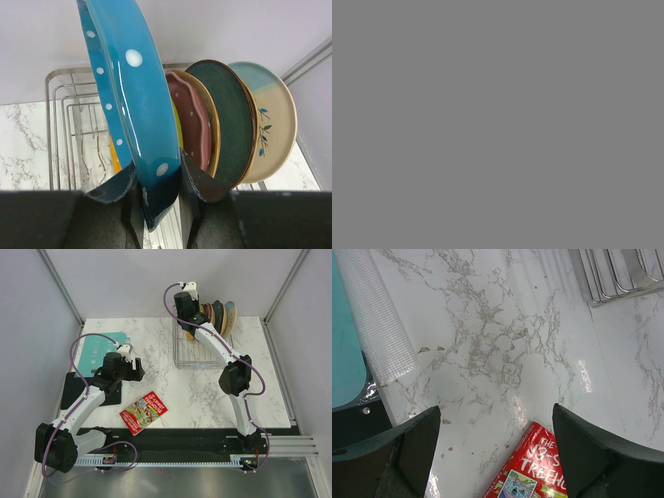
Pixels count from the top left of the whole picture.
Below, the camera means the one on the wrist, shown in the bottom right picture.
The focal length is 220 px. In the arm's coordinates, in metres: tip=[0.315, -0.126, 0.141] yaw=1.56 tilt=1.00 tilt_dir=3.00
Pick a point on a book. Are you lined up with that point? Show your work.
Book: at (529, 484)
Going straight down, the gripper lands at: (477, 410)
Gap right in the image ≈ 0.062 m
Gap up in the image ≈ -0.091 m
Image right, in the arm's axes = (cos(yaw), sin(yaw)) = (cos(1.56), sin(1.56)) = (0.011, 1.000)
Image up, in the arm's axes = (-sin(yaw), cos(yaw)) = (-1.000, 0.011)
Move = gap right * image right + gap up * image up = 0.062 * (0.011, 1.000) + (-0.091) * (-1.000, 0.011) = (0.092, 0.061) m
Goal = tip + move = (0.315, -0.126) + (0.092, 0.061) = (0.407, -0.065) m
Length of the move = sqrt(0.092^2 + 0.061^2) = 0.110 m
Lined up (within 0.02 m)? 0.110 >= 0.02, so no
